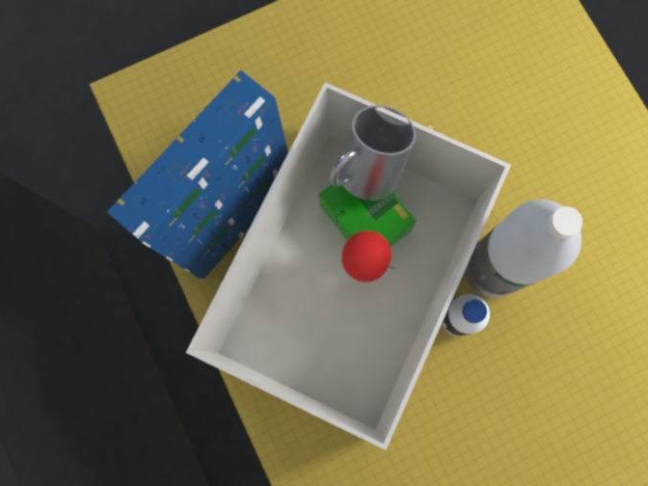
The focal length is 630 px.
Measured from the camera, the mug at (369,164) is 78.1 cm away.
Weighing the bottle at (526,248) against the point at (126,238) for camera distance, the nearer is the bottle at (526,248).
The real-world distance between the mug at (369,164) and the bottle at (526,248) is approximately 21.9 cm.
In this image, the depth of the point at (13,110) is roughly 165.7 cm.
